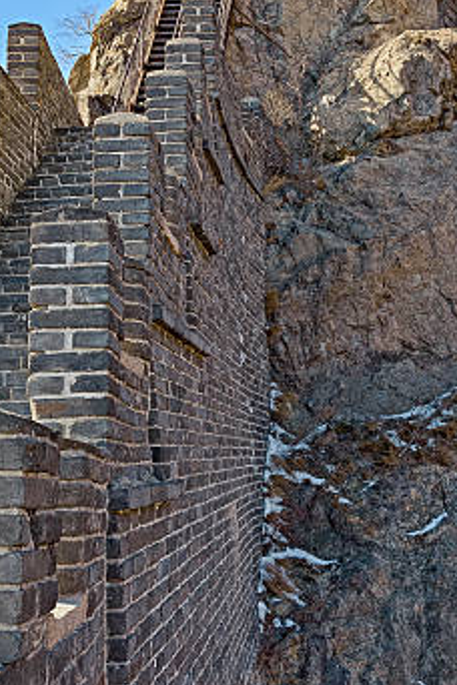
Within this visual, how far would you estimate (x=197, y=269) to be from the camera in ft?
21.9

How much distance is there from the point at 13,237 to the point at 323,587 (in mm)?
5451

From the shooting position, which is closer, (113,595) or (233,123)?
(113,595)

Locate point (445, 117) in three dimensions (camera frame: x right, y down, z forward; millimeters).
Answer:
(3719, -3858, 13775)

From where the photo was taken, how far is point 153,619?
4484 millimetres

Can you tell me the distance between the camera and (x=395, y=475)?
419 inches

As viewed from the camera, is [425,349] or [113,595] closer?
[113,595]

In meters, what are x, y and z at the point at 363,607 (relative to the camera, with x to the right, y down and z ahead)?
(1.57, 3.07, 9.48)

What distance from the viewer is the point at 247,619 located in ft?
28.1

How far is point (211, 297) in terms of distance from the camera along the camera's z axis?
7457 millimetres

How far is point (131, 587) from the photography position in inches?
158

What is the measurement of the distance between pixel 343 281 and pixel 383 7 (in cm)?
642

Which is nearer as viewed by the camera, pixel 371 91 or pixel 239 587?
pixel 239 587

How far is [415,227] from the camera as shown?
495 inches

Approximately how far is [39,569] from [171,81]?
4.62 metres

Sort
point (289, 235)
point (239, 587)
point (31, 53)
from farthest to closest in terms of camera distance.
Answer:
point (289, 235) > point (31, 53) > point (239, 587)

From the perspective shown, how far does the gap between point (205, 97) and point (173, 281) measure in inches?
103

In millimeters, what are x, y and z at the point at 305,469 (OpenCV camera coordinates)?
(1050, 1724, 11092)

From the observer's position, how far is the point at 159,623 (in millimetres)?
4626

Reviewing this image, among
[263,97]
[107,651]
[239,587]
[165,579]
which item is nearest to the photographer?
[107,651]

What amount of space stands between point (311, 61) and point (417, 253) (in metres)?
5.03

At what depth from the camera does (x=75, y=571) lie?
11.0 feet

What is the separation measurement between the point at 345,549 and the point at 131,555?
21.6ft
